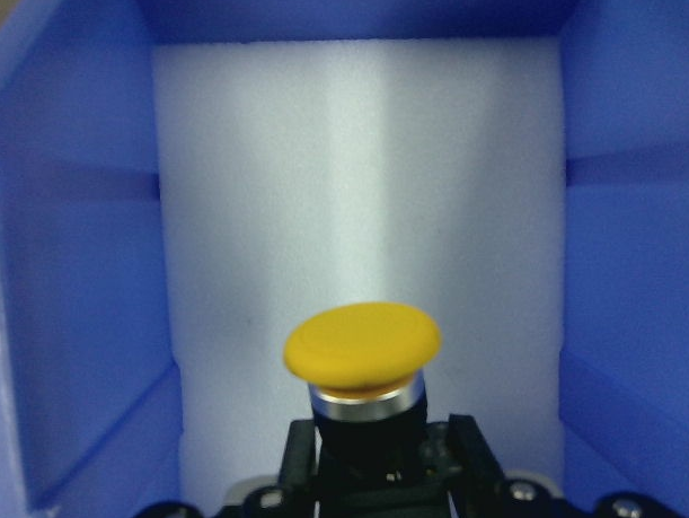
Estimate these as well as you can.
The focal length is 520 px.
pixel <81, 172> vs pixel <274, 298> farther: pixel <274, 298>
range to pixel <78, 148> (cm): 16
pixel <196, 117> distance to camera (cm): 23
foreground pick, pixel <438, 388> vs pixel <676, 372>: pixel <676, 372>
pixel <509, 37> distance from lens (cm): 23
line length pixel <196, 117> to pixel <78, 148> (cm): 8
